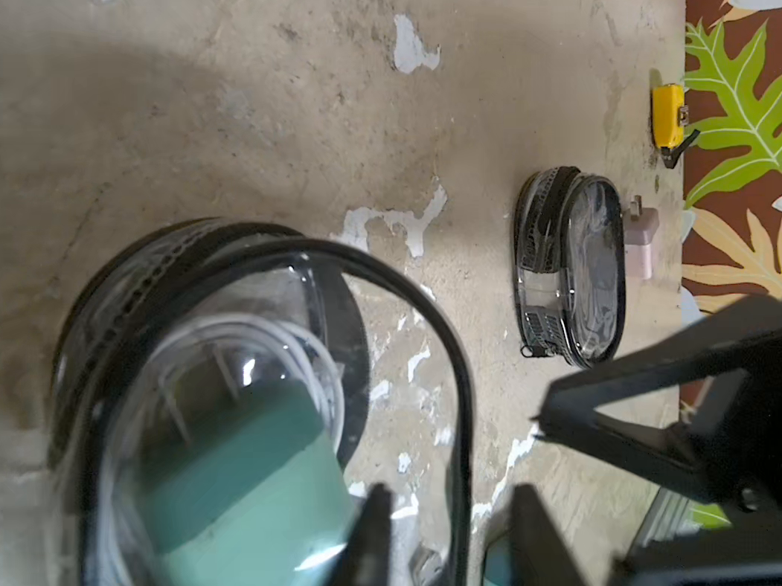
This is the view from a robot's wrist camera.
Query: Should the end effector go left or right so it's aligned with the mint plug @ <243, 488>?
Result: left
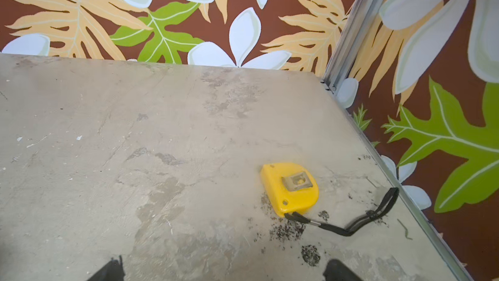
Query: Should the end effector go left or right so it's aligned with the yellow tape measure @ <290, 188>?
Result: right
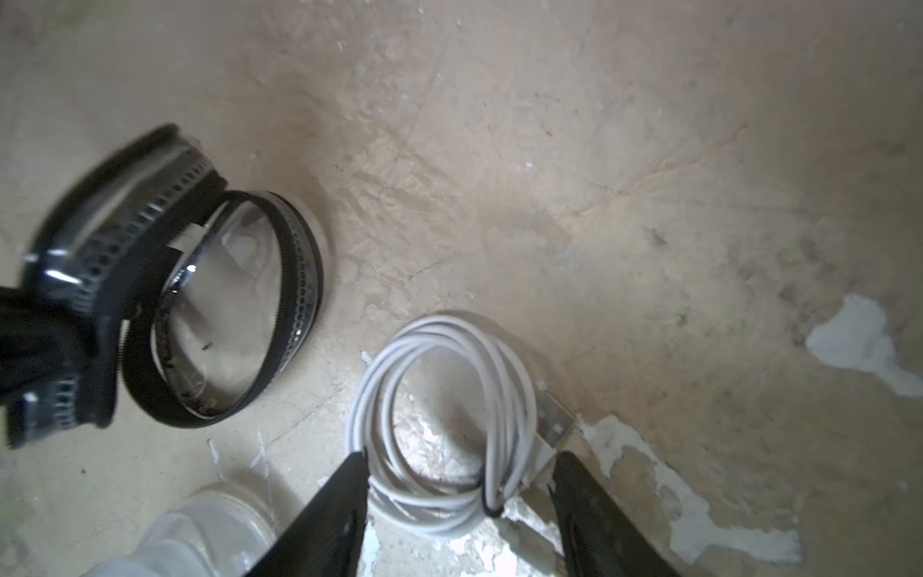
Query: Should the end effector go left or right so it's aligned with the black-rimmed pouch @ <234, 309>?
Result: left
